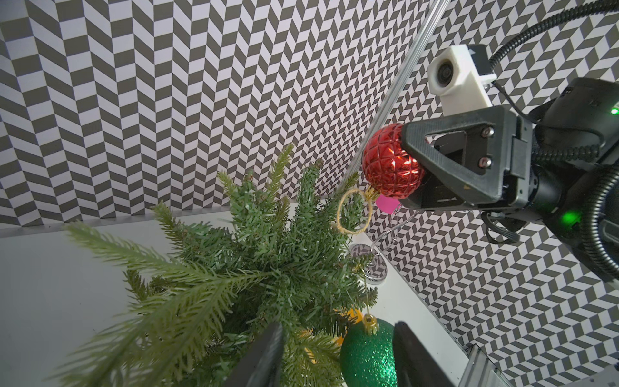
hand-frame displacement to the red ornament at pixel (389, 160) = 4.8cm to the right, 4.3cm up, 8.9cm forward
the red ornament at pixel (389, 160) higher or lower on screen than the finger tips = higher
